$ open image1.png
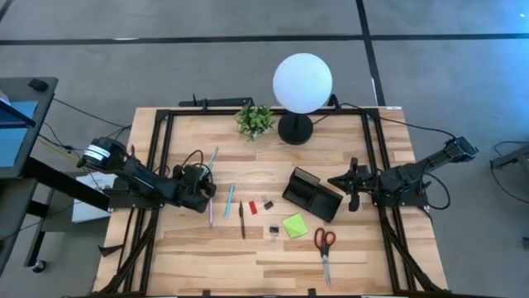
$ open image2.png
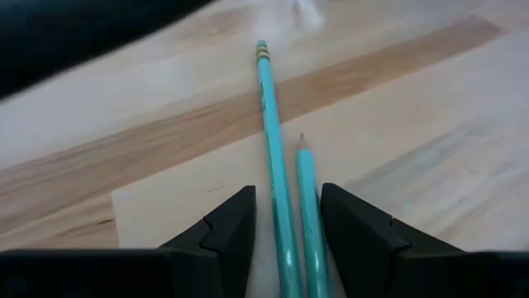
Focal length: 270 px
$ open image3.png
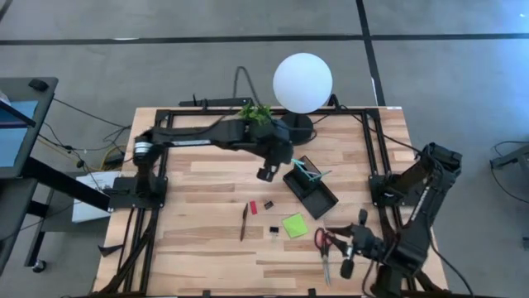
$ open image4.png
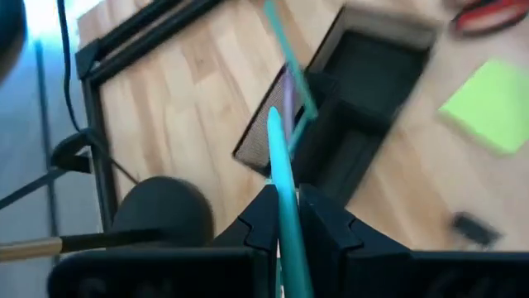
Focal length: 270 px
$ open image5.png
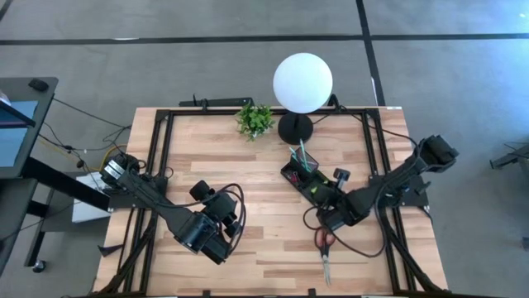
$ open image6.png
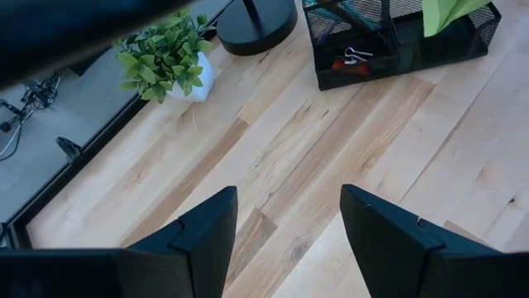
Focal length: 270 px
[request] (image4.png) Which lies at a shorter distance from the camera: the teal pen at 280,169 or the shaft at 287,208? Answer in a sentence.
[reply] Looking at the teal pen at 280,169 and the shaft at 287,208, what sits nearer the lens is the shaft.
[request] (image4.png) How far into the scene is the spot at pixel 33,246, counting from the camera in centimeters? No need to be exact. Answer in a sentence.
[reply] The range from the camera to the spot at pixel 33,246 is 22 cm.
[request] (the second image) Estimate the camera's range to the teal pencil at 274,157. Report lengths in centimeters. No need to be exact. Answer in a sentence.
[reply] The camera sees the teal pencil at 274,157 at a depth of 11 cm.
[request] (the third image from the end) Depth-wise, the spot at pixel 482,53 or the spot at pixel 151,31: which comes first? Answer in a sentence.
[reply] Of the two, the spot at pixel 482,53 and the spot at pixel 151,31, the one nearest the camera is the spot at pixel 482,53.
